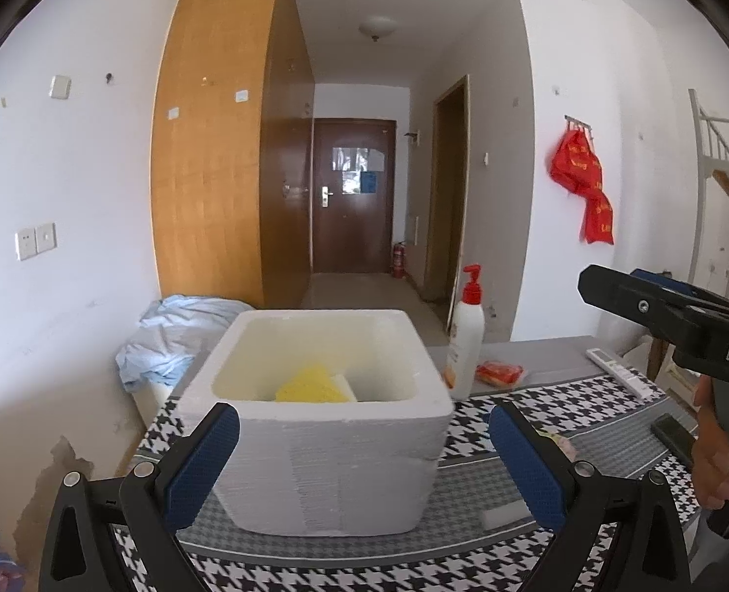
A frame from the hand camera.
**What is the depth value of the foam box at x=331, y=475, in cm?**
17.8cm.

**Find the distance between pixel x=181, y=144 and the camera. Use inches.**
44.2in.

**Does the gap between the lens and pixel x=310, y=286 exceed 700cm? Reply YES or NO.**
NO.

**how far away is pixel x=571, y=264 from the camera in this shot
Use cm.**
137.0cm.

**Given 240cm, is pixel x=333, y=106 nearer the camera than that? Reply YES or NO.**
NO.

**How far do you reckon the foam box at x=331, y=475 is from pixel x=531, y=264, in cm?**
148.1cm.

